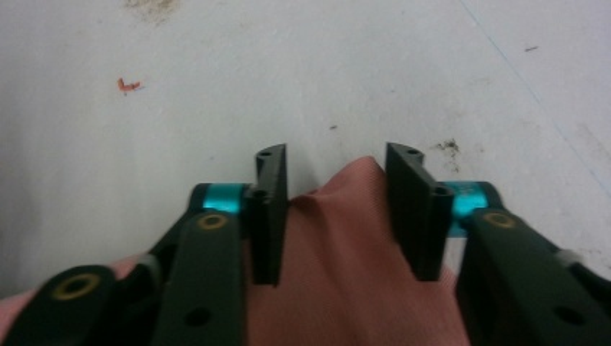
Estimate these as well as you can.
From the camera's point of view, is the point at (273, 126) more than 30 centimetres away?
No
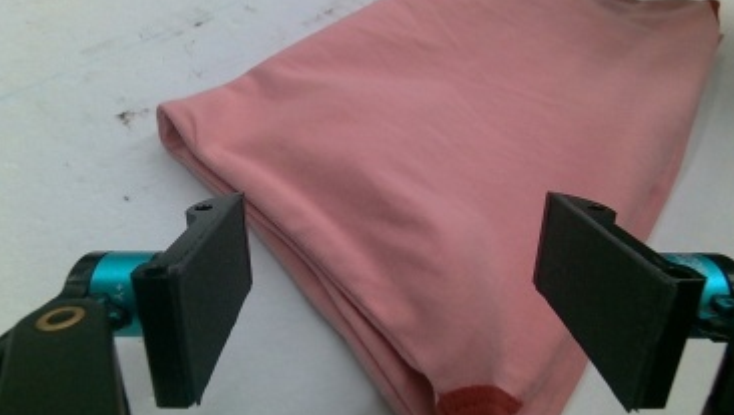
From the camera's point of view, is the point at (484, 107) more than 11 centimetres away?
Yes
